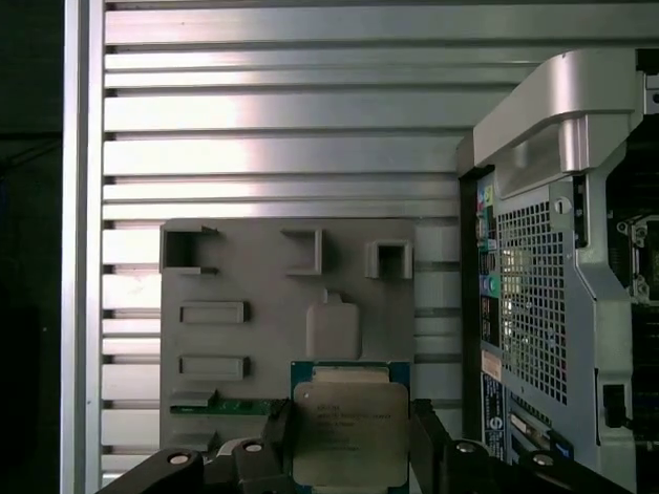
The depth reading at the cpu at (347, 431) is 0.15 m.
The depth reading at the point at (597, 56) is 0.20 m.
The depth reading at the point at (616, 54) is 0.20 m.
